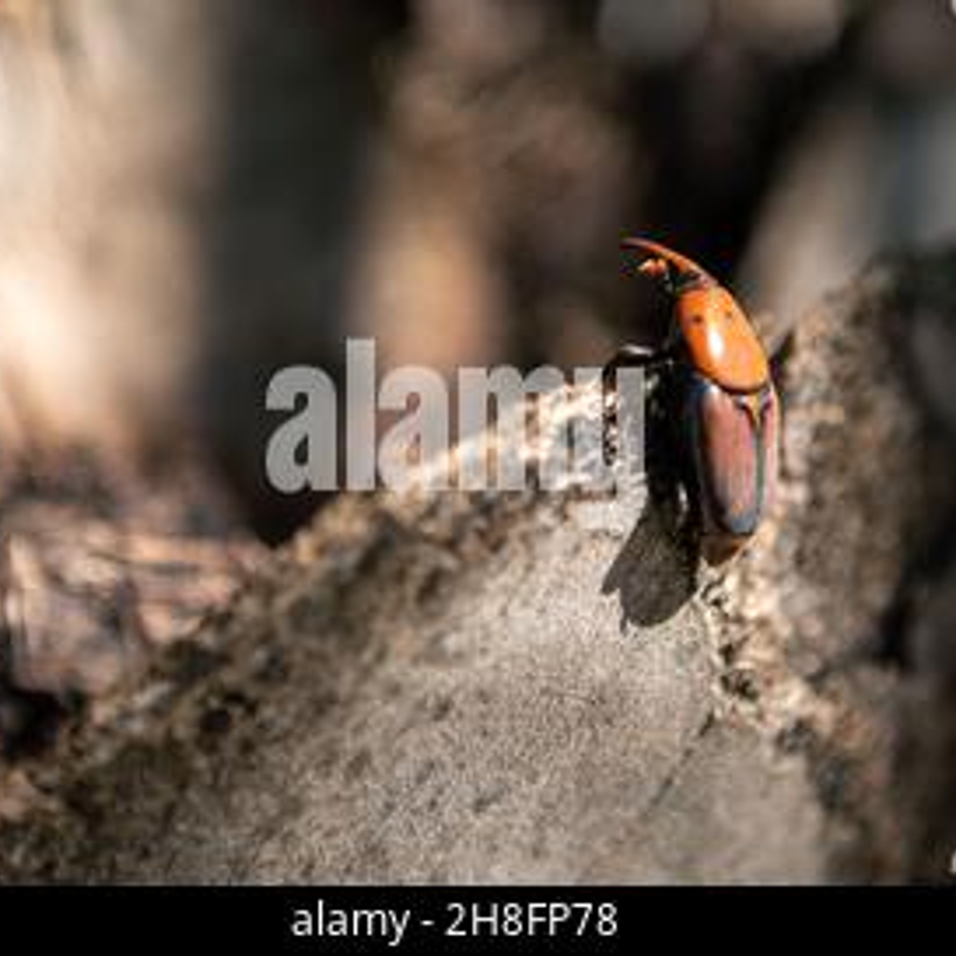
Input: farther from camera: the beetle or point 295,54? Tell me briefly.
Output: Point 295,54 is deeper.
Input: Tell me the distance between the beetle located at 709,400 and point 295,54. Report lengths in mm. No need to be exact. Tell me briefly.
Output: They're about 84 millimeters apart.
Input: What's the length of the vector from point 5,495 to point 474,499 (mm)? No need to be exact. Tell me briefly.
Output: About 52 millimeters.
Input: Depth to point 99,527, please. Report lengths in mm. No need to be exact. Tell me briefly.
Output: Roughly 246 millimeters.
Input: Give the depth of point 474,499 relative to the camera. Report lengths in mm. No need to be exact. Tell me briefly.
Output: Approximately 226 millimeters.
